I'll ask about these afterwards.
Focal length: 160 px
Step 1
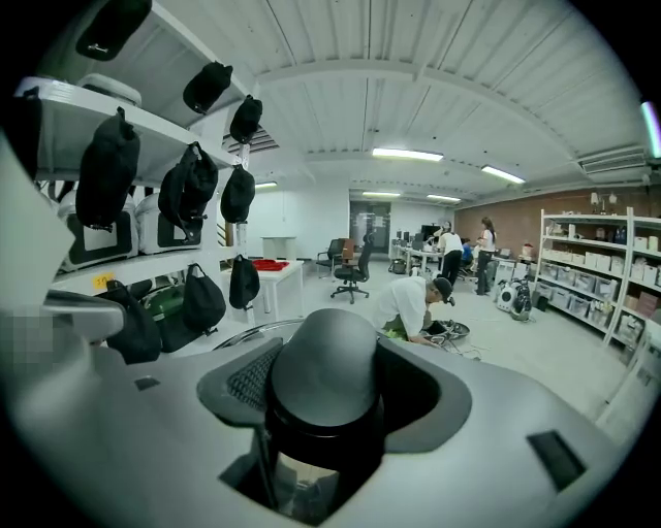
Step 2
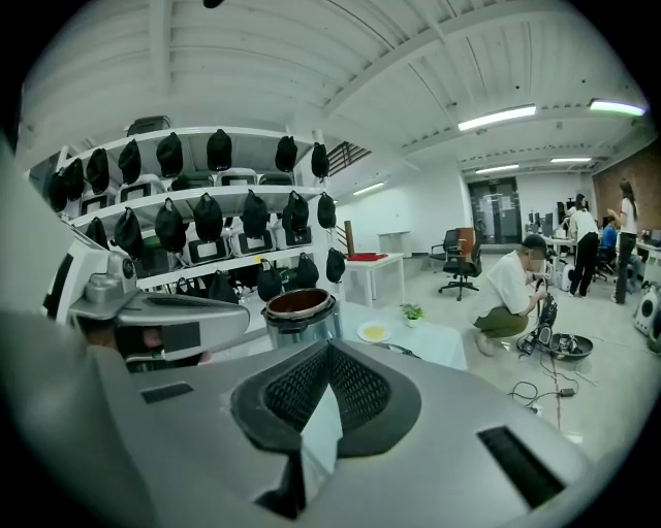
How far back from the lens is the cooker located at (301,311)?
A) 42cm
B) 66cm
A
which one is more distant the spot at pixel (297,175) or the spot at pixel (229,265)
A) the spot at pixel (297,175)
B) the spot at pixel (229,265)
A
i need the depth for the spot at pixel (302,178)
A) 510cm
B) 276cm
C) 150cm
C
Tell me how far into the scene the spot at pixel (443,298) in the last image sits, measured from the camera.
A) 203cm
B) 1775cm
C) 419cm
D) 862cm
A
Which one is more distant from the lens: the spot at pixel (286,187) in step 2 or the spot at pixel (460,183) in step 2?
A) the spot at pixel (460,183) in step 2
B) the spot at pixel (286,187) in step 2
A
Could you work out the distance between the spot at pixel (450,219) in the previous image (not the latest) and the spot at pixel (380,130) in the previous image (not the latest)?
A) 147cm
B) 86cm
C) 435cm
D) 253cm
C
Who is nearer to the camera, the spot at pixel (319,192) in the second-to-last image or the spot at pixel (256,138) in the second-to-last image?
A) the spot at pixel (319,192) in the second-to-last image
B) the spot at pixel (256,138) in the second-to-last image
B
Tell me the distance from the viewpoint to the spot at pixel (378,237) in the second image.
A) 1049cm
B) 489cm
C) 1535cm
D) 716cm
B
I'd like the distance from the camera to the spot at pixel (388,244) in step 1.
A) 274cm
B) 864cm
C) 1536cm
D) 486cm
D
